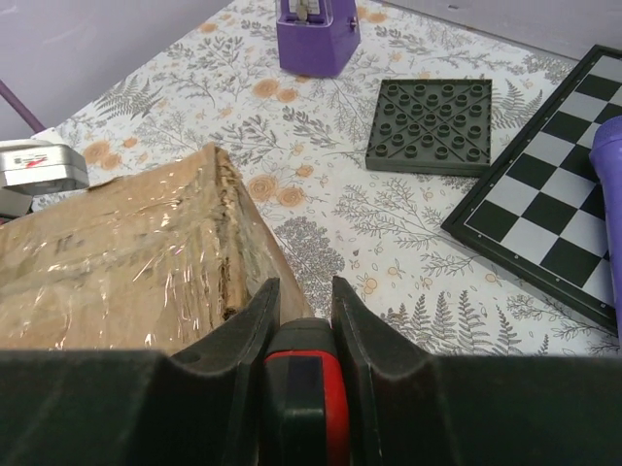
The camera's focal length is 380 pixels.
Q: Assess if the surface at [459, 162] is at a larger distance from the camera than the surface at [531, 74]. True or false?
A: false
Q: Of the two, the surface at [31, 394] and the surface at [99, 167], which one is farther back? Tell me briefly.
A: Probably the surface at [99, 167].
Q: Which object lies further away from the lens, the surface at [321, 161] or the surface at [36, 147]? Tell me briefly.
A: I think the surface at [321, 161].
